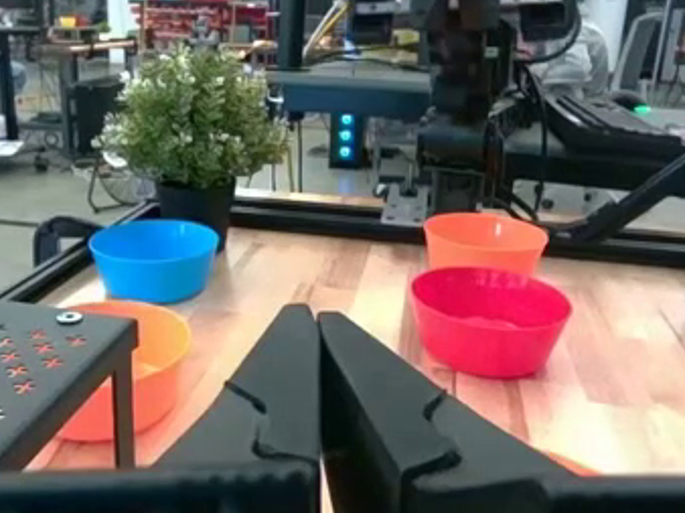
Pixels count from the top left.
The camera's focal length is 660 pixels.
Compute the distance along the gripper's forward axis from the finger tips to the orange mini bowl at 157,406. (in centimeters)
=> 25.8
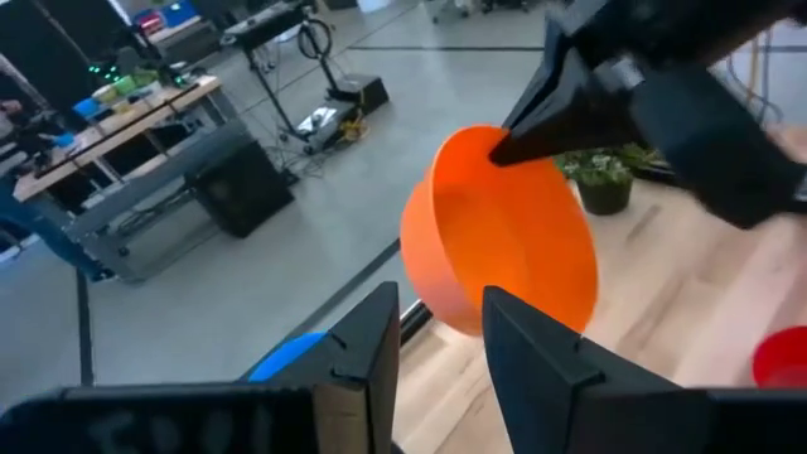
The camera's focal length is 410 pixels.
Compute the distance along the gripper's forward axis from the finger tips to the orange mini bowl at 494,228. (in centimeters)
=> 14.5
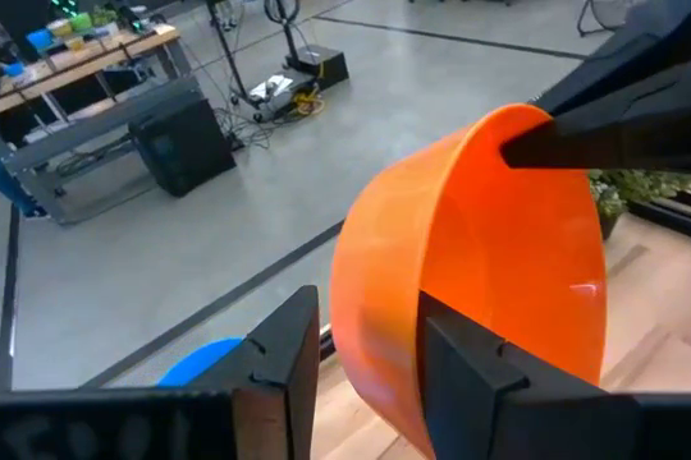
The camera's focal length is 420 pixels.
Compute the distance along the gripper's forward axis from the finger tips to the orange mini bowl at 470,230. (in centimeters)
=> 6.6
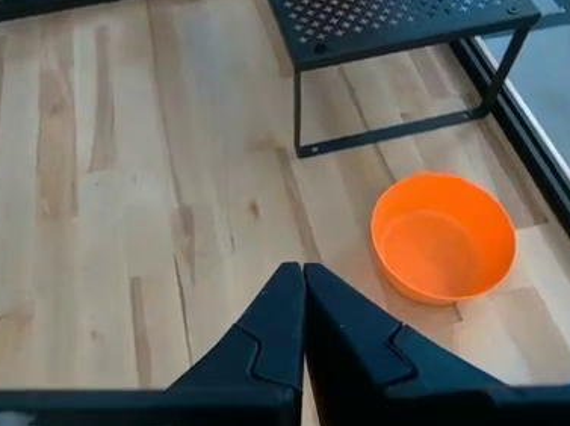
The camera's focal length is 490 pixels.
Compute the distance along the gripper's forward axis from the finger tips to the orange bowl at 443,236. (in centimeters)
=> 32.2
